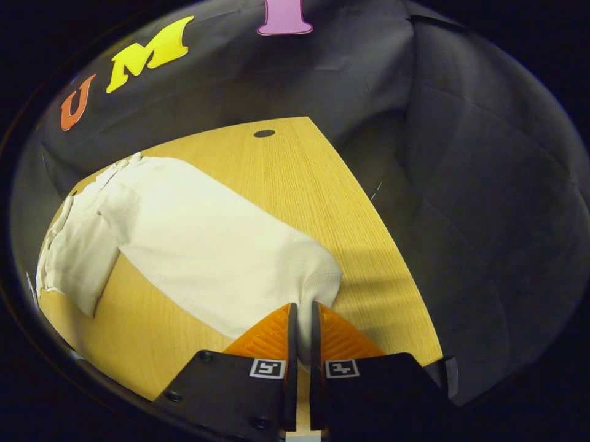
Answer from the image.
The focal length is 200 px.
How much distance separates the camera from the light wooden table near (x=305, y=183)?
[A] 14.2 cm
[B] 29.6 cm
[B] 29.6 cm
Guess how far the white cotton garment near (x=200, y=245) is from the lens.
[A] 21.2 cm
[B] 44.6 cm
[A] 21.2 cm
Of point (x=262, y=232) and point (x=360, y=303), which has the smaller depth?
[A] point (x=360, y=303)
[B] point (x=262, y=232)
[A] point (x=360, y=303)
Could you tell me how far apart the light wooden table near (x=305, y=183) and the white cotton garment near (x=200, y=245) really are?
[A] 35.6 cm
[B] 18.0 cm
[B] 18.0 cm
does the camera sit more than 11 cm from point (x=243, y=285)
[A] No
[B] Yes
[B] Yes
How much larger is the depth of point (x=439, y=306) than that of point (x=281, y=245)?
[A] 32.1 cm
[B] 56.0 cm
[A] 32.1 cm
